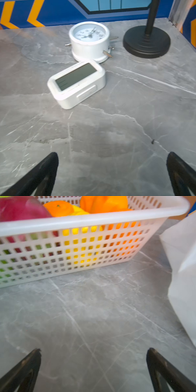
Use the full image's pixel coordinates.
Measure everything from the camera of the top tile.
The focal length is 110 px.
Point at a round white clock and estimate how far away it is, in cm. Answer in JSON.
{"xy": [89, 42], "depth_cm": 20.2}
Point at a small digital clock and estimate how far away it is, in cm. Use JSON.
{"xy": [75, 83], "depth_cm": 17.0}
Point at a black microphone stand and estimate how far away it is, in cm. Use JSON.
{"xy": [146, 42], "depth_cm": 25.1}
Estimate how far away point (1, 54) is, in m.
0.263
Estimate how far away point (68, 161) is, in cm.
14.0
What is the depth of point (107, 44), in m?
0.223
